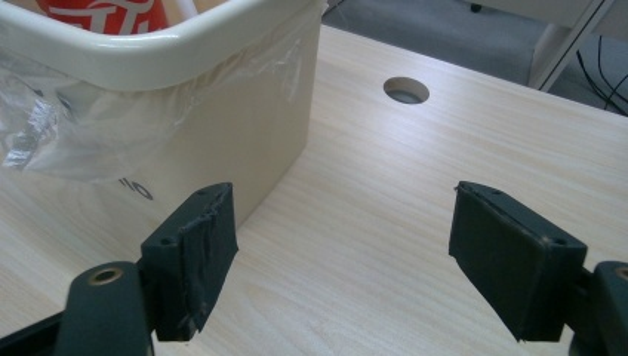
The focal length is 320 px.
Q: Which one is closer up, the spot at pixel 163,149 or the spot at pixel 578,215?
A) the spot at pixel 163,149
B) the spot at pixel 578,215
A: A
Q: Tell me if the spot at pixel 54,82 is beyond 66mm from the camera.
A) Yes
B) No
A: A
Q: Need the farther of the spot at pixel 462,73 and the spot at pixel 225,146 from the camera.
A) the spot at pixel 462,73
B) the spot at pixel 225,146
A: A
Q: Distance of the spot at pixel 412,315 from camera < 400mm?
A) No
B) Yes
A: B
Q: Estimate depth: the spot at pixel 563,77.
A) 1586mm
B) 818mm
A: A
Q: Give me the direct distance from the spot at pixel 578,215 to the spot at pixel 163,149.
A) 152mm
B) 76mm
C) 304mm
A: C
